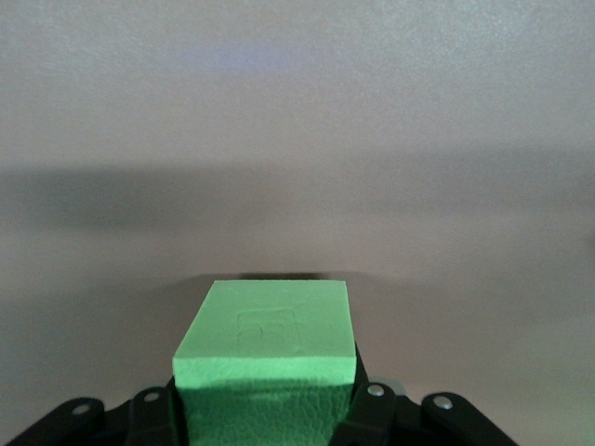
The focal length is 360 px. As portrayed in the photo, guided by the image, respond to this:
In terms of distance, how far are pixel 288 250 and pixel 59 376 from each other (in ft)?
0.493

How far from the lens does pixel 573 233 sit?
7.09 inches

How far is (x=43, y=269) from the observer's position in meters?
0.181

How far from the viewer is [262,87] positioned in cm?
15.4

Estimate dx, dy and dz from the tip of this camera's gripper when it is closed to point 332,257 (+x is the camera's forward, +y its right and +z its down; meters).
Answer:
(0.015, 0.027, -0.043)

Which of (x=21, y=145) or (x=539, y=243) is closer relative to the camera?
(x=21, y=145)

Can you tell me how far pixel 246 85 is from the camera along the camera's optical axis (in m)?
0.154

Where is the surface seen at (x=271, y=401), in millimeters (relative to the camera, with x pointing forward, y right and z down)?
(115, -9, 57)

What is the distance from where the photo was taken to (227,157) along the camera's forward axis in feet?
0.535

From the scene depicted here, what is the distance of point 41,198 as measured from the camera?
6.62 inches

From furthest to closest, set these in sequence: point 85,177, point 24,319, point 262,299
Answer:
point 24,319 → point 85,177 → point 262,299

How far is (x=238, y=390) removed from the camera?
0.113 meters

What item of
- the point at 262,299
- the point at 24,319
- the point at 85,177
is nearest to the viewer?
the point at 262,299

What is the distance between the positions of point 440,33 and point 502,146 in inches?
2.30

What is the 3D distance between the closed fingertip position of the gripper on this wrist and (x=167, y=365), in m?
0.075

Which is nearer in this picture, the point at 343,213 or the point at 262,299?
the point at 262,299

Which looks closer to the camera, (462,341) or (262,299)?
(262,299)

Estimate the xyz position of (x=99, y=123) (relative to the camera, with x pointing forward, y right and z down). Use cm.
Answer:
(15.8, -8.9, -4.5)

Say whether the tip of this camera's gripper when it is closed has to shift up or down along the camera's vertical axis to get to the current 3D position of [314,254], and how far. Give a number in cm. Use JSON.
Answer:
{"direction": "up", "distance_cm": 4.5}

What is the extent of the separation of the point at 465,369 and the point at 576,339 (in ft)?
0.209

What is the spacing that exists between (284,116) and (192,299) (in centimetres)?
10.3

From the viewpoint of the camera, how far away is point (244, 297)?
14.4 centimetres

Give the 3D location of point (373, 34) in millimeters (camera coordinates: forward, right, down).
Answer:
(149, 31, -79)

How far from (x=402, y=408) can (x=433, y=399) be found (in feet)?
0.033

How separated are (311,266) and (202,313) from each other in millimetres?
63

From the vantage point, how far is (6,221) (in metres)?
0.171

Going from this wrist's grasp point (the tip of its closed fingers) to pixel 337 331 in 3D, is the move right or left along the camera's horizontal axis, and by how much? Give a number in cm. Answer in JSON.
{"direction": "right", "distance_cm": 2.4}
